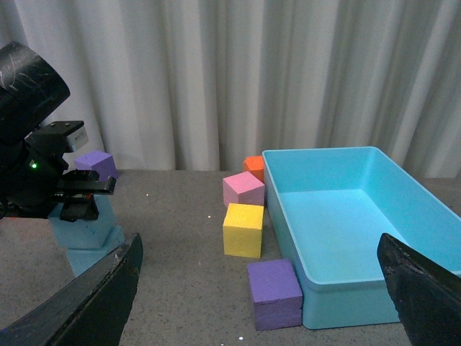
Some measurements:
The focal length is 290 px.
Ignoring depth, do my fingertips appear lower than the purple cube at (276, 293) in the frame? no
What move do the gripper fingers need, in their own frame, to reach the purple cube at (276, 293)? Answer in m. 0.045 m right, 0.219 m down, 0.147 m forward
